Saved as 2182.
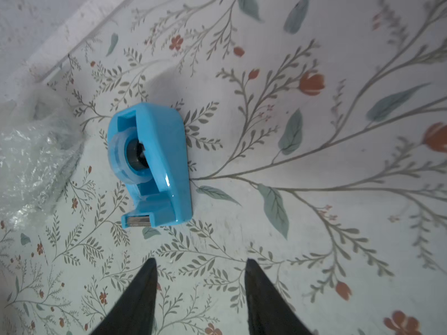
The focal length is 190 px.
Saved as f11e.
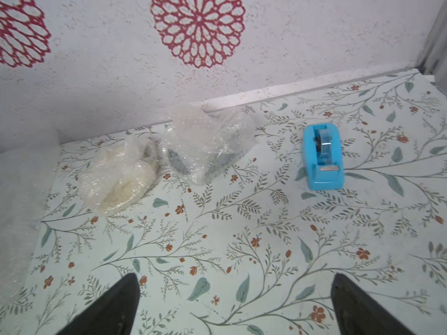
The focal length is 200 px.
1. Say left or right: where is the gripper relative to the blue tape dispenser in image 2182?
right
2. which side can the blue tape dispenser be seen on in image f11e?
right
